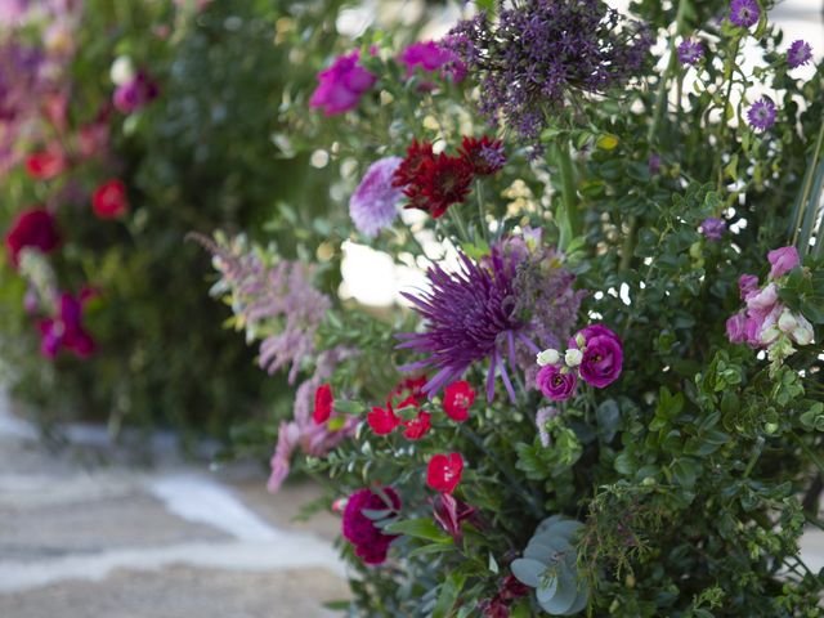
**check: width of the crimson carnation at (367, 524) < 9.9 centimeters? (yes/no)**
yes

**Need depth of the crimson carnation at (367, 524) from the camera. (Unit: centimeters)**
about 125.2 centimeters

